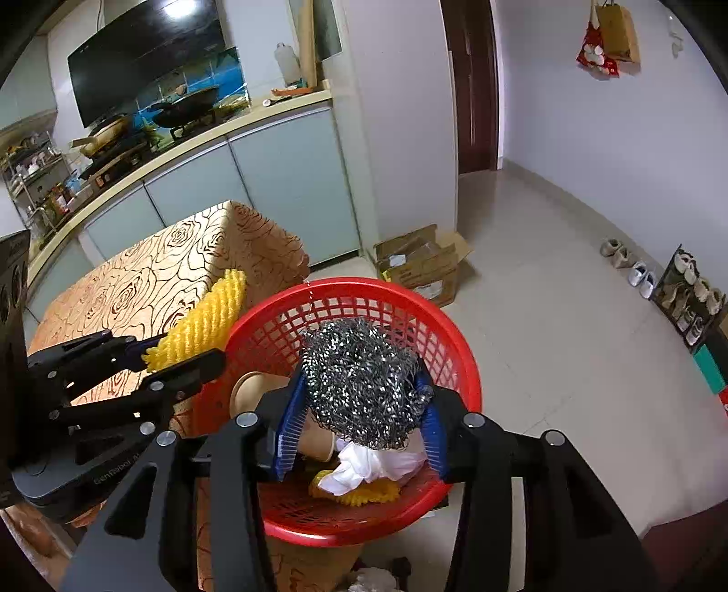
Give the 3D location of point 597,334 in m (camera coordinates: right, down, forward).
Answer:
(0.950, 0.140, 0.823)

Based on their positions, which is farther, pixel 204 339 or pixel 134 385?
pixel 134 385

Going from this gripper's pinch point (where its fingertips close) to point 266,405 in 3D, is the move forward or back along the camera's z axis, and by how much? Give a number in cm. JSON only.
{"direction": "back", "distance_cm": 4.4}

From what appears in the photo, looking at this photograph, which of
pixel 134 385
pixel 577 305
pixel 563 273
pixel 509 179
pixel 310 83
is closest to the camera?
pixel 134 385

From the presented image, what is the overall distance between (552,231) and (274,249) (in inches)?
58.07

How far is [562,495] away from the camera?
0.042m

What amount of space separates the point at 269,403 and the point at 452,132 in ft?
3.064

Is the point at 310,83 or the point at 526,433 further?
the point at 310,83

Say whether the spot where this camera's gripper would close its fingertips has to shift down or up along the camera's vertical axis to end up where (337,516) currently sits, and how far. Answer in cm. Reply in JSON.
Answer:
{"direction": "down", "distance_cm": 12.0}

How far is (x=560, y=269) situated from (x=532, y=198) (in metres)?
0.713

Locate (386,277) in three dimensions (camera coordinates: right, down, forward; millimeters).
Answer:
(82, -72, 906)

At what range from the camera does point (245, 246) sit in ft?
1.450

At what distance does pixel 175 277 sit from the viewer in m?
0.294

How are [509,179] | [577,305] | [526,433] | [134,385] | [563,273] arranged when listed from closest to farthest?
[134,385] → [526,433] → [577,305] → [563,273] → [509,179]

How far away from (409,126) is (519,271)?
0.808 metres

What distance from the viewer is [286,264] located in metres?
0.573

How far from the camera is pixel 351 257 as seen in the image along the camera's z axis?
1349mm

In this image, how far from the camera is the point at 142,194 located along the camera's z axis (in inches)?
29.55

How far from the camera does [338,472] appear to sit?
6.56 inches

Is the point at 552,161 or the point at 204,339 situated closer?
the point at 204,339

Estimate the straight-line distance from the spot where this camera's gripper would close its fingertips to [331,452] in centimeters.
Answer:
14.6

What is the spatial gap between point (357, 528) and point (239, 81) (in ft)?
5.325

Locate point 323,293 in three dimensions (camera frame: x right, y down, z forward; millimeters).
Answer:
(-34, -6, 248)

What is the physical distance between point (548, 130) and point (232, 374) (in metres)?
2.072

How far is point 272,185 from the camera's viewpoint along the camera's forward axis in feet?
3.125

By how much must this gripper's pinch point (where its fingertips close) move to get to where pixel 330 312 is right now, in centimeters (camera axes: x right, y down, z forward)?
(-3.0, -2.5, 13.0)

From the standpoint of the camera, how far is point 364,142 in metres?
0.719
